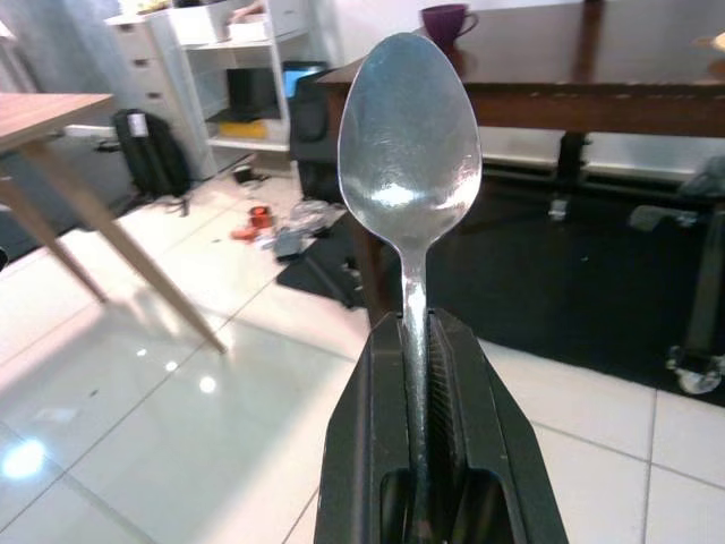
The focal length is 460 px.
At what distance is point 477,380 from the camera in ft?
0.250

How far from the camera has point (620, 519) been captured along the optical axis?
2.431 feet

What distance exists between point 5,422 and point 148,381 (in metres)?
0.342

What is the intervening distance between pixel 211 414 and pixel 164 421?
110mm

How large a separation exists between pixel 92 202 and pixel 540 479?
3.348 ft

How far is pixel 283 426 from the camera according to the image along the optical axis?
969mm

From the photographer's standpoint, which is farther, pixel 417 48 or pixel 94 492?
pixel 94 492

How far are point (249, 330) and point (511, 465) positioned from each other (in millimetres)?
1227

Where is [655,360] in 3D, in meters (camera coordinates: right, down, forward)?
(0.617, 0.203, 0.969)

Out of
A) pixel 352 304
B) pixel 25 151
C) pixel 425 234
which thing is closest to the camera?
pixel 425 234

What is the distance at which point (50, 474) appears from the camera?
0.969 meters

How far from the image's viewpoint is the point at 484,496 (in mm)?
64

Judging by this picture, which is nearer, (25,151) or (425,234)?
(425,234)

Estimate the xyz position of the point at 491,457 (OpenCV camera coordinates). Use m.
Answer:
(0.018, 0.027, 0.065)

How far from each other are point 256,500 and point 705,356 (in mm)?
882

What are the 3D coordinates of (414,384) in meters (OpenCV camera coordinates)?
(0.009, 0.022, 0.084)

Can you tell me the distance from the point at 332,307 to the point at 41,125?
2.496 feet

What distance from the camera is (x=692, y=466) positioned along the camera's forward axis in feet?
2.622

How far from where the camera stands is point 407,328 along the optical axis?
9.4cm

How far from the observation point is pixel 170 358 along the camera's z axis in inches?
47.07

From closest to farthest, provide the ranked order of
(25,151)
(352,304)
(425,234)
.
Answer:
(425,234)
(25,151)
(352,304)

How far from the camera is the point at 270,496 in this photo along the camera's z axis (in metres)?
0.851
